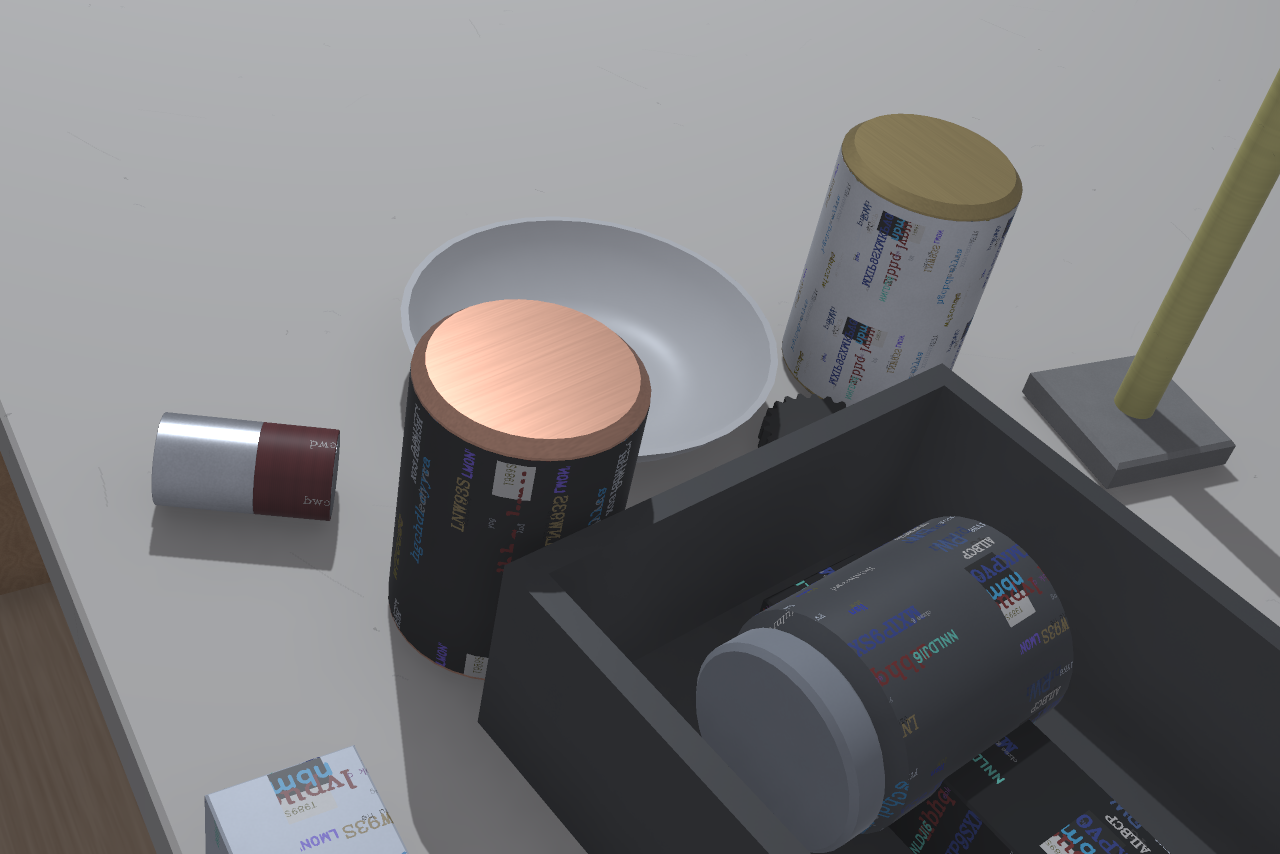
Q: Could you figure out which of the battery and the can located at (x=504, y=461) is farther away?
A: the battery
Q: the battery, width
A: approx. 0.032 meters
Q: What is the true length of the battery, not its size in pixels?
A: approx. 0.062 meters
